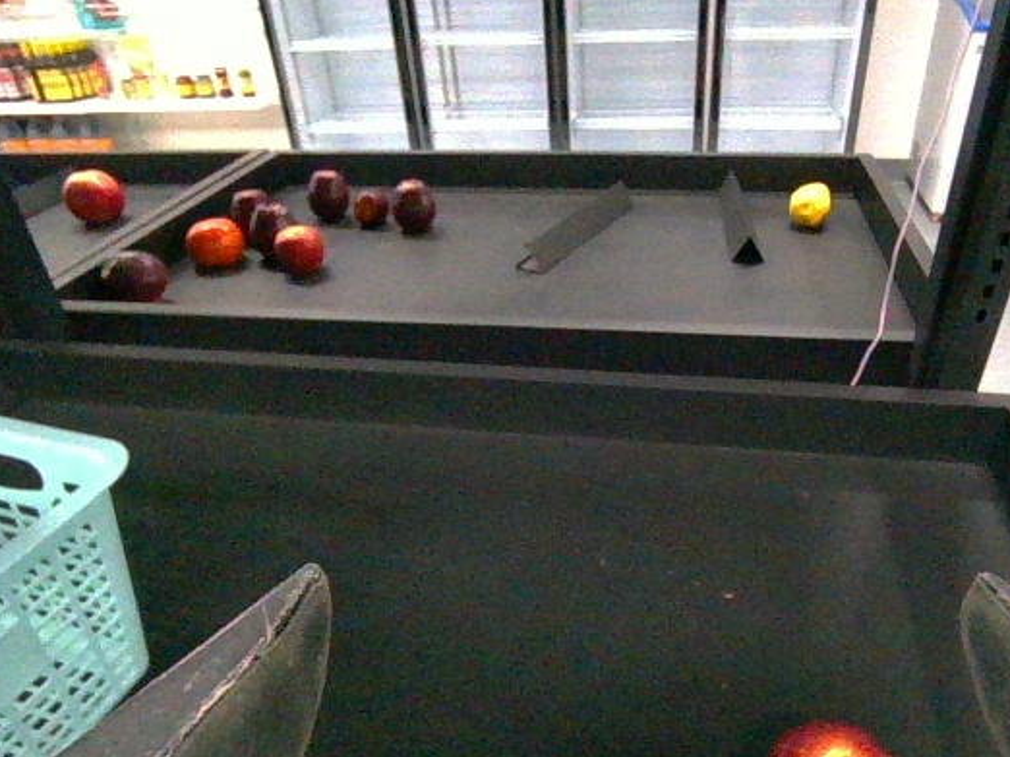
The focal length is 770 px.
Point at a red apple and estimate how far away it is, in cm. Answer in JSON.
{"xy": [300, 242], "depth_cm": 120.6}
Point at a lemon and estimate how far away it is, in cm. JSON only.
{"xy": [811, 198], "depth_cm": 130.4}
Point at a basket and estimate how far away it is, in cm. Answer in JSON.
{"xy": [55, 653], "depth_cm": 47.1}
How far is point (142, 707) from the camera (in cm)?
7.0
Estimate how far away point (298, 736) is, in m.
0.087
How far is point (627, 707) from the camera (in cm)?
55.2
